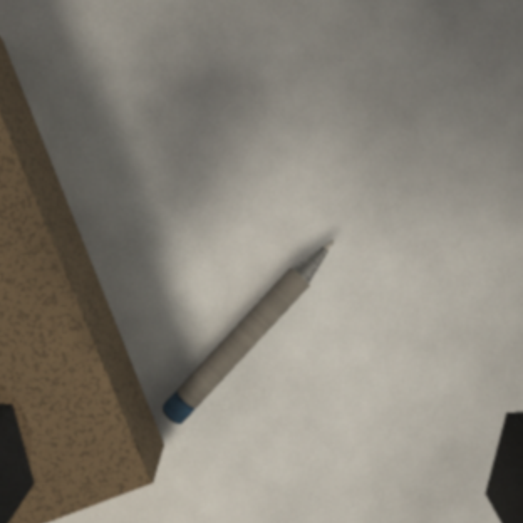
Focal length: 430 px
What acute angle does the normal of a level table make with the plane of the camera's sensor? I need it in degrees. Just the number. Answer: 84
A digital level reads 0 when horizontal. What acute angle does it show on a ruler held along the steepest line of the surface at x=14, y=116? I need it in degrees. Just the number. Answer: 90
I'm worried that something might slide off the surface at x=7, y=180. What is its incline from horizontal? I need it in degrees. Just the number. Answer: 0
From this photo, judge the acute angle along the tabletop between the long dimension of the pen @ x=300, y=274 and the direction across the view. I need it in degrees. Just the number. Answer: 47
